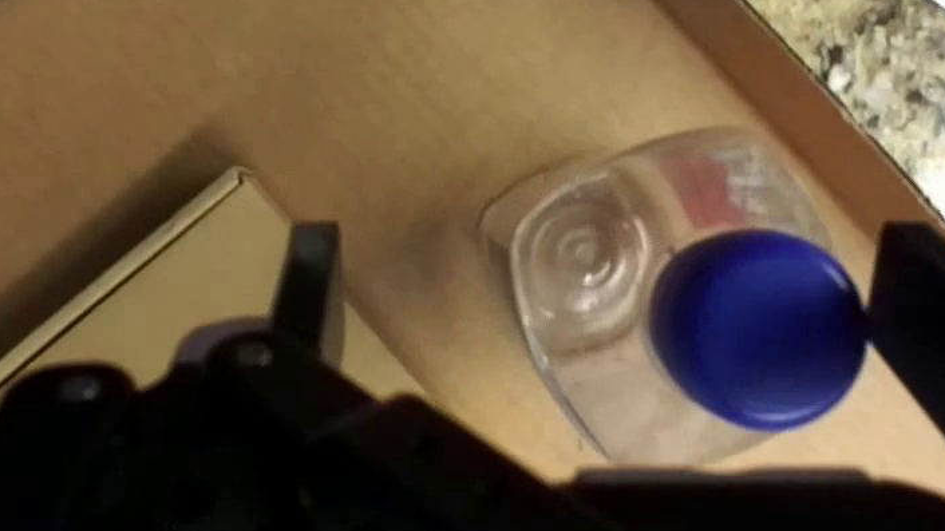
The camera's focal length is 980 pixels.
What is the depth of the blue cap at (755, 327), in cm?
13.9
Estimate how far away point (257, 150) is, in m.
0.328
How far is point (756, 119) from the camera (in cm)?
32.8
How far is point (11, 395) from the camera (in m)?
0.107
